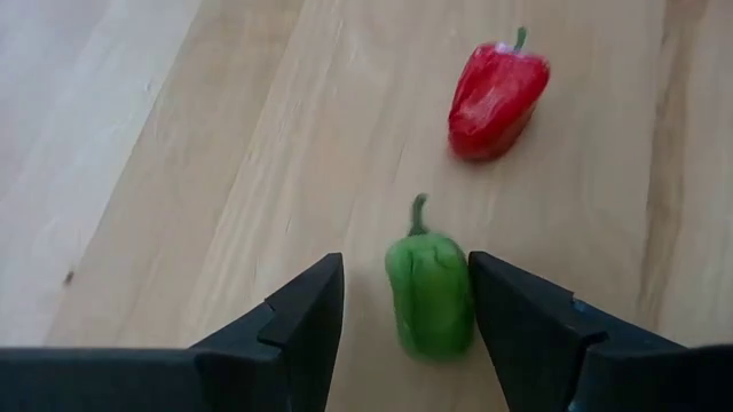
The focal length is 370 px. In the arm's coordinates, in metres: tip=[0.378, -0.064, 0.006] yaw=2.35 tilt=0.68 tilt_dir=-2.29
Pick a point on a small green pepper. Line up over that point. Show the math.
Small green pepper: at (430, 291)
Spot straight below the gripper: (403, 274)
Gap right in the picture ≈ 0.007 m
Gap up in the picture ≈ -0.006 m
Picture right, in the arm's axes = (cos(yaw), sin(yaw)) = (cos(2.35), sin(2.35)) = (-0.703, 0.711)
Picture up, in the arm's axes = (-sin(yaw), cos(yaw)) = (-0.711, -0.703)
Move = gap right × picture right + gap up × picture up = 0.007 × (-0.703, 0.711) + (-0.006) × (-0.711, -0.703) = (-0.001, 0.009) m
Target = tip + move = (0.378, -0.064) + (-0.001, 0.009) = (0.377, -0.055) m
Length of the move = √((-0.001)² + 0.009²) = 0.009 m
Lined up already (within 0.02 m)? 0.009 < 0.02, so yes
